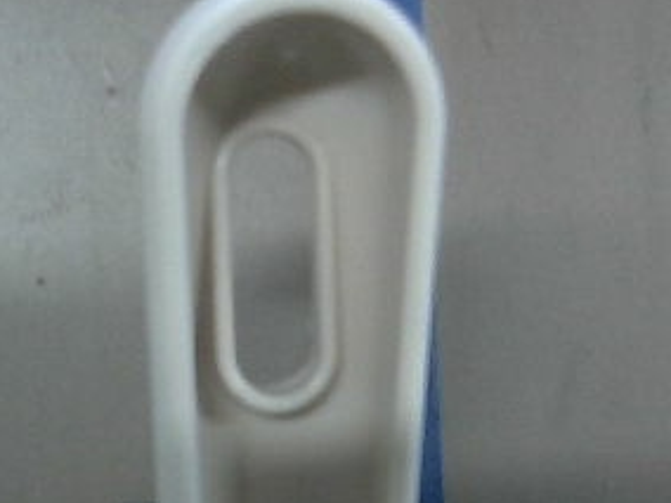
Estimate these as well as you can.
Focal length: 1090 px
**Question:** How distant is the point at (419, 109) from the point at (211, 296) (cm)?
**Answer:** about 3.7 centimeters

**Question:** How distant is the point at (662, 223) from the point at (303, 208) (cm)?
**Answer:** about 7.4 centimeters

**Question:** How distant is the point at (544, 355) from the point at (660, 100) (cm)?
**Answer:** about 5.8 centimeters

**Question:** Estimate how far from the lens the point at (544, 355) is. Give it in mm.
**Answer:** about 231 millimeters

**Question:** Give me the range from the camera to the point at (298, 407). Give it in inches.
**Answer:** about 6.0 inches

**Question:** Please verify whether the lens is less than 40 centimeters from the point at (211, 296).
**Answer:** yes

